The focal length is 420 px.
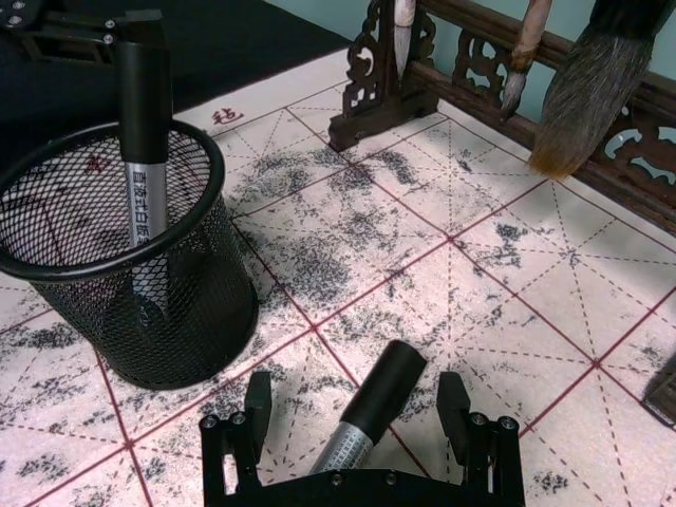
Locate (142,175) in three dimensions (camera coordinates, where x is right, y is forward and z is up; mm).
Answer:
(-79, 169, 32)

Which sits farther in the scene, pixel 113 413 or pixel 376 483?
pixel 113 413

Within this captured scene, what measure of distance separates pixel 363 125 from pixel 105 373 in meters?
0.239

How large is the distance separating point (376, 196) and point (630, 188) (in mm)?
145

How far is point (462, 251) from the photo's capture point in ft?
0.832

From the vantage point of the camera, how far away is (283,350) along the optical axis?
217 mm

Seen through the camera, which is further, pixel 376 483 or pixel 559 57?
pixel 559 57

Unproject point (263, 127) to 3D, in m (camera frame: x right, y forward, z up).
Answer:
(-0.060, 0.351, 0.107)

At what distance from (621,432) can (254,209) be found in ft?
0.779

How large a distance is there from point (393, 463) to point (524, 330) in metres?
0.097

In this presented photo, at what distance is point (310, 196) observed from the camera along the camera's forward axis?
292mm

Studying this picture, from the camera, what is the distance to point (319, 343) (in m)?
0.218

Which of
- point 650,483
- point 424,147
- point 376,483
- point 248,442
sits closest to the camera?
point 376,483

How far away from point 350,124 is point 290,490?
26.3 centimetres

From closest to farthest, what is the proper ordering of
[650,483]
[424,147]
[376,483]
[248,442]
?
[376,483]
[248,442]
[650,483]
[424,147]

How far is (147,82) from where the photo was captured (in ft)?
0.509

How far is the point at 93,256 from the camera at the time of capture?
0.213 meters

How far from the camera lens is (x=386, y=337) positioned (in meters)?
0.219

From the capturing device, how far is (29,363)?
0.705 feet

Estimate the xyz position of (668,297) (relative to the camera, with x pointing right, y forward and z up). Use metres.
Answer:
(0.183, 0.227, -0.024)

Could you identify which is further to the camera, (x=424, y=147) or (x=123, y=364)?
(x=424, y=147)

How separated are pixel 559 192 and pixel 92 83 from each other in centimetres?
43.8

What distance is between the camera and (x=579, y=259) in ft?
0.808
